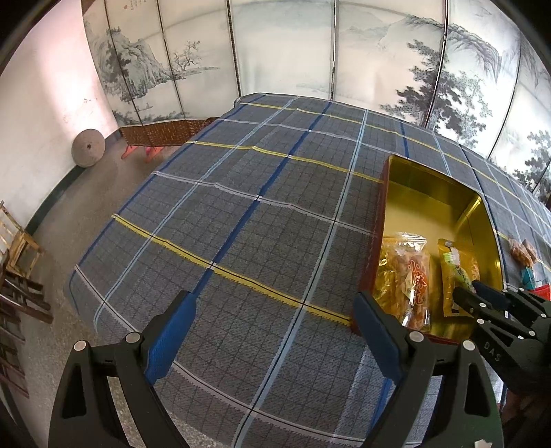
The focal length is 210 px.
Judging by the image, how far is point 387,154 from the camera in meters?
0.34

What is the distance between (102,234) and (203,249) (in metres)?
0.19

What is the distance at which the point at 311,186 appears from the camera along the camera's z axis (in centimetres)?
28.6

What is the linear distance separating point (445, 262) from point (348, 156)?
0.761 ft

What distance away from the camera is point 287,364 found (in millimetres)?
157

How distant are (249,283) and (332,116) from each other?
1.440 ft

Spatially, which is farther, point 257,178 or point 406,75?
point 406,75

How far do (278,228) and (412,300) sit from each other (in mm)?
163

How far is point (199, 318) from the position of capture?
0.602 feet

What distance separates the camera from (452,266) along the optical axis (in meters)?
0.17

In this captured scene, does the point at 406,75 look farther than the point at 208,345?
Yes

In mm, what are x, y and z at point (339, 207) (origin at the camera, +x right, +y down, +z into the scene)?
(83, -34, 261)

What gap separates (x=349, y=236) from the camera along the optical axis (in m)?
0.23

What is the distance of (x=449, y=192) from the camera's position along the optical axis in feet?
0.78

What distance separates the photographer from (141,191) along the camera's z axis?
0.997 ft

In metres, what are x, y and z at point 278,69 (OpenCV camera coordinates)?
(0.019, -0.824, 0.824)

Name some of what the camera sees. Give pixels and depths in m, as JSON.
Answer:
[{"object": "counter", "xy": [241, 206], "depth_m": 0.269}]

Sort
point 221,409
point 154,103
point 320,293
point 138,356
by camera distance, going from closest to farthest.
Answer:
point 138,356 → point 221,409 → point 320,293 → point 154,103
